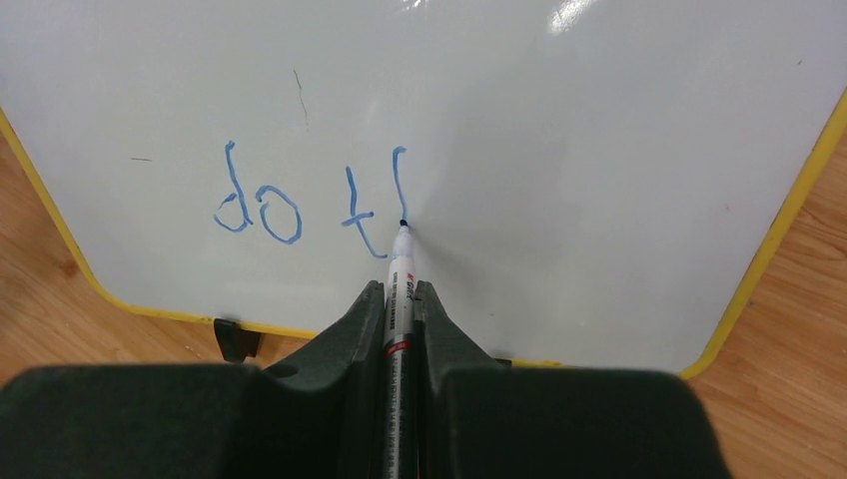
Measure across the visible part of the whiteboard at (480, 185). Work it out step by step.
Real span ≈ 33.2 cm
Endpoints: (44, 185), (791, 185)
Span in pixels = 791 − 44 = 747 px
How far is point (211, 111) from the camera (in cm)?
18.0
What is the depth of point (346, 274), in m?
0.218
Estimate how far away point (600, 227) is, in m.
0.175
